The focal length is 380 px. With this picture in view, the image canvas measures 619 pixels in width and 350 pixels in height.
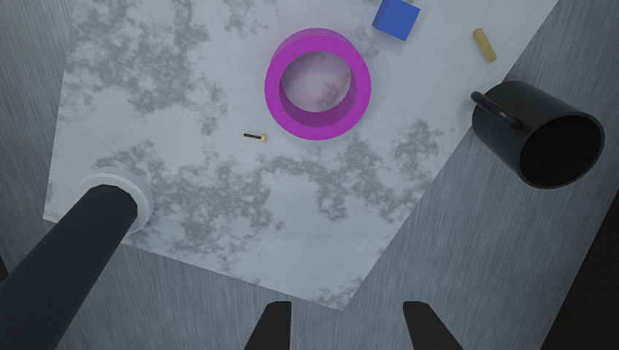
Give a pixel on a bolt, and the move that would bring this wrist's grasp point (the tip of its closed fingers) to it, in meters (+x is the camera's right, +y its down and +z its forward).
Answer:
(255,136), offset (-0.073, -0.084, 0.320)

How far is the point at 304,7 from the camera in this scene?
1.232 ft

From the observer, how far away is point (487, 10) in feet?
1.25

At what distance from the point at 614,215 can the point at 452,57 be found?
46.6cm

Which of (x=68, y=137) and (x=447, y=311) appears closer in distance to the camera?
(x=68, y=137)

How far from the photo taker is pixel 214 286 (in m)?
0.56

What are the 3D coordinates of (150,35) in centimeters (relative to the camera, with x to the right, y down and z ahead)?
(-16.3, -14.3, 38.5)

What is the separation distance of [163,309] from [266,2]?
464 mm

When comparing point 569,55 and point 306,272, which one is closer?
point 569,55

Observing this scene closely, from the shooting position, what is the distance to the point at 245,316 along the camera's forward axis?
58.7 centimetres

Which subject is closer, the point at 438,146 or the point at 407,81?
the point at 407,81

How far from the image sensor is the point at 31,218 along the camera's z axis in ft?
1.61

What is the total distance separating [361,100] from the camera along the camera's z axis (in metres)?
0.37

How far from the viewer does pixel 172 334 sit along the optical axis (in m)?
0.60

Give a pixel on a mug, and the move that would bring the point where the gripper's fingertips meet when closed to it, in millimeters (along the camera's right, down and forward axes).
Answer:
[548,145], offset (246, -72, 291)

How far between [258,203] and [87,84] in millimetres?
233

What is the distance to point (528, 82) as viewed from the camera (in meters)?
0.42

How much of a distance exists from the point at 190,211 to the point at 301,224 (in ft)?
0.47

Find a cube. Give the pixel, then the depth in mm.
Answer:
[395, 18], 353 mm

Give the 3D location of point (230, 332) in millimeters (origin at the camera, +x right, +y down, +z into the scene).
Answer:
(-127, 253, 604)
